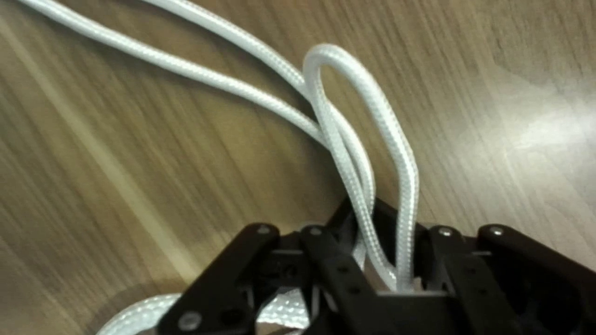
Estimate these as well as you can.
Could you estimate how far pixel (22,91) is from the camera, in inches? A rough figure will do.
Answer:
Close to 6 inches.
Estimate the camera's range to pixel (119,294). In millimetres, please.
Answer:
The depth is 180 millimetres.
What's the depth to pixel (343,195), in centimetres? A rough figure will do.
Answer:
Pixel (343,195) sits about 17 centimetres away.
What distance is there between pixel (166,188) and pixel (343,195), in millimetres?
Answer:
85 millimetres or so.
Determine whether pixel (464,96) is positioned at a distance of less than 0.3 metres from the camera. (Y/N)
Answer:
Y.
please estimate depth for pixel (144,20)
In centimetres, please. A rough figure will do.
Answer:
It's about 14 centimetres away.
